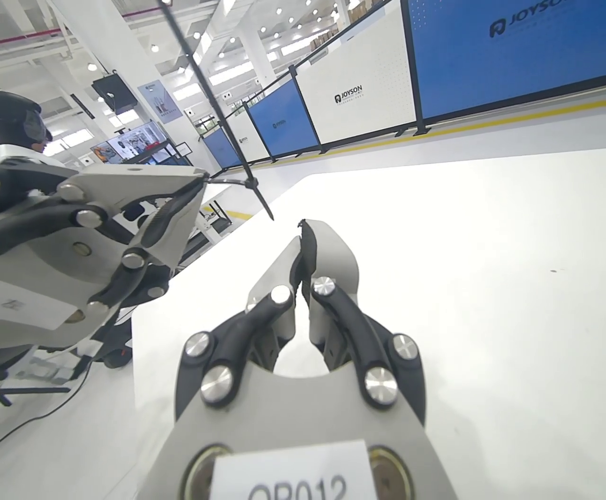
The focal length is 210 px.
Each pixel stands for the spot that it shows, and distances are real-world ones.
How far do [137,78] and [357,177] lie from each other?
3577mm

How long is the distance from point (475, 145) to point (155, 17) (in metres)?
4.873

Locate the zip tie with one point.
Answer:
(251, 183)

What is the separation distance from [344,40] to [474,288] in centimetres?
225.2

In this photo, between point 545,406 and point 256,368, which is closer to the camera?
point 256,368

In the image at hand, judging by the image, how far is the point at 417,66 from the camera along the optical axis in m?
1.551

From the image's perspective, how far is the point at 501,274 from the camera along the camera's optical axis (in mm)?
205

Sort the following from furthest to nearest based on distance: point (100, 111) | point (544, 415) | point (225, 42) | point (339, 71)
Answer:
point (225, 42), point (100, 111), point (339, 71), point (544, 415)

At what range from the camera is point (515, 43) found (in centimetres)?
121.9

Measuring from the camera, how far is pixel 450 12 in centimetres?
128.3

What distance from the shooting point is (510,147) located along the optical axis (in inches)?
51.51

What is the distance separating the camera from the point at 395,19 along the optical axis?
1466mm

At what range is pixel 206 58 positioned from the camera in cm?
438.3

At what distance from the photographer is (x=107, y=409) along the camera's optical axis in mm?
1118

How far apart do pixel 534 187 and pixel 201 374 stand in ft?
1.234

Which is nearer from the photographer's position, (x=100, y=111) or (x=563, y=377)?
(x=563, y=377)

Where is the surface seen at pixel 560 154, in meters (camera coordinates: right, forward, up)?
(0.324, 0.281, 0.107)

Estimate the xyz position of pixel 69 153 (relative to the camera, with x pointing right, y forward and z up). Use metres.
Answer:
(-4.044, 3.410, 1.308)
